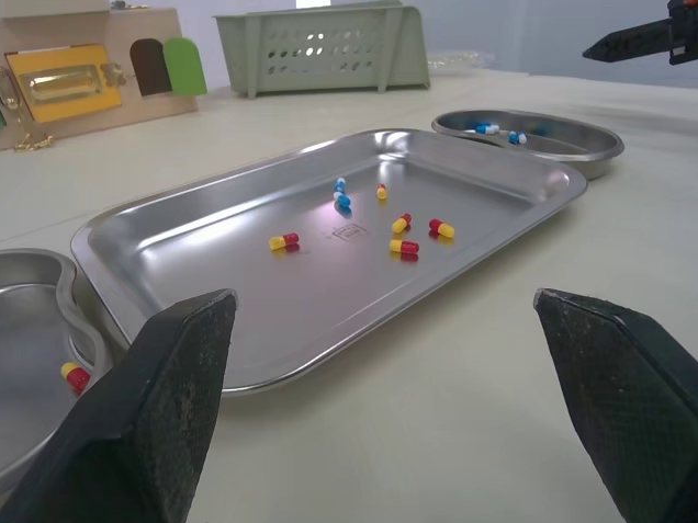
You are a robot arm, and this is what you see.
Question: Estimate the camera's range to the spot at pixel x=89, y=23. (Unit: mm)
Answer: 493 mm

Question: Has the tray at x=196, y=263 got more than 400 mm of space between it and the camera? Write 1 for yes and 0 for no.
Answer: 0

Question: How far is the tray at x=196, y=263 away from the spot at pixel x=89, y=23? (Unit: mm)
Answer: 413 mm

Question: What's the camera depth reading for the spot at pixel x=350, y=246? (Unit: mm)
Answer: 275 mm

